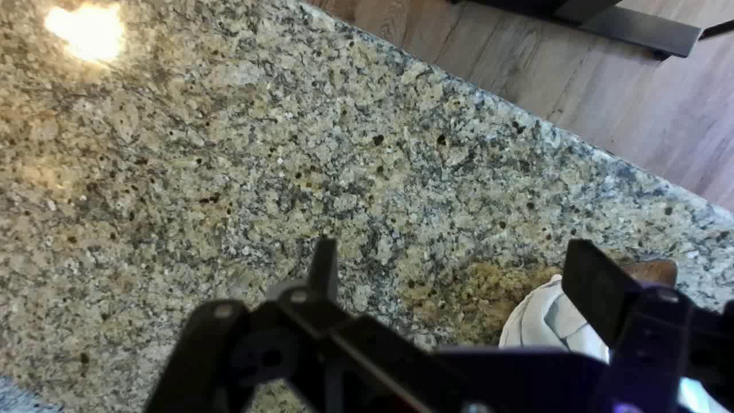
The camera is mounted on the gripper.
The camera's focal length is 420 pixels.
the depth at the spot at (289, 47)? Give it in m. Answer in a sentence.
The spot at (289, 47) sits about 0.417 m away.
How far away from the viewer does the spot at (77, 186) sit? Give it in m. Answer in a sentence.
That's 0.496 m.
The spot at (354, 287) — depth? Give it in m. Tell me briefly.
0.465 m.
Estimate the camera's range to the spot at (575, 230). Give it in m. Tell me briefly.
About 0.412 m.
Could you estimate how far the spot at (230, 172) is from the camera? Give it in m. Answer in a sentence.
That's 0.459 m.
